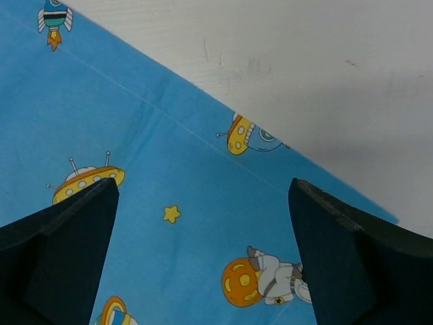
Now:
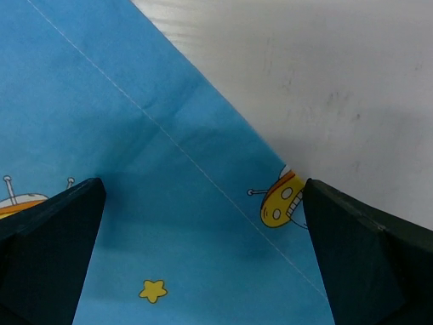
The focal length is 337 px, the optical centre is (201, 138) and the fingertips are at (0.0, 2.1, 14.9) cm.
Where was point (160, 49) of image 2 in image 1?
[145, 63]
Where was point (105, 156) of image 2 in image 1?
[126, 132]
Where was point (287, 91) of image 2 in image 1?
[222, 66]
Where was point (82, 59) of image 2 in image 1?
[104, 78]
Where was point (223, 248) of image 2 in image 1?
[210, 175]
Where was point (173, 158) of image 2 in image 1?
[165, 124]
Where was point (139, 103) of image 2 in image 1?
[139, 95]
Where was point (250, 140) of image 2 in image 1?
[209, 102]
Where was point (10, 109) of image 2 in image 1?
[69, 114]
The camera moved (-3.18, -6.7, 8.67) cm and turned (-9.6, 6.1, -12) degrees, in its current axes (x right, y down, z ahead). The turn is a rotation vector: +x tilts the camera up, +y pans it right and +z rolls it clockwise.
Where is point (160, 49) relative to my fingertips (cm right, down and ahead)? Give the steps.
Match in image 1: (145, 63)
Lens distortion: small
Corrected for the turn = (145, 63) rotated by (9.6, -6.1, 12) degrees = (128, -16)
Disparity in y = -16 - 49 = -65 px
Pixels from centre = -16 - 138 = -154 px
Depth = (focal length × move down - pixels from centre × move ahead) / disparity = (337 × (-6.7) - (-154) × 8.67) / (-65) = (-2257.9 - (-1335.18)) / (-65) = -922.72 / (-65) = 14.2 cm
Right of the camera = (x - centre x) × depth / focal length = (160 - 201) × 14.2 / 337 = -1.7 cm
Down from the camera = (y - centre y) × depth / focal length = (49 - 138) × 14.2 / 337 = -3.8 cm
Offset = (right, down, depth) - fingertips = (-1.7, -3.8, 14.2) - (0.0, 2.1, 14.9) = (-1.7, -5.9, -0.7) cm
Between the fingers? no
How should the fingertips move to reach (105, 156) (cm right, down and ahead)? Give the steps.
Match in image 1: (126, 132)
Lens distortion: small
Corrected for the turn = (126, 132) rotated by (9.6, -6.1, 12) degrees = (95, 54)
Disparity in y = 54 - 156 = -102 px
Pixels from centre = 54 - 138 = -84 px
Depth = (focal length × move down - pixels from centre × move ahead) / disparity = (337 × (-6.7) - (-84) × 8.67) / (-102) = (-2257.9 - (-728.28)) / (-102) = -1529.62 / (-102) = 15.0 cm
Right of the camera = (x - centre x) × depth / focal length = (105 - 201) × 15.0 / 337 = -4.3 cm
Down from the camera = (y - centre y) × depth / focal length = (156 - 138) × 15.0 / 337 = 0.8 cm
Offset = (right, down, depth) - fingertips = (-4.3, 0.8, 15.0) - (0.0, 2.1, 14.9) = (-4.3, -1.3, 0.1) cm
Between the fingers? maybe
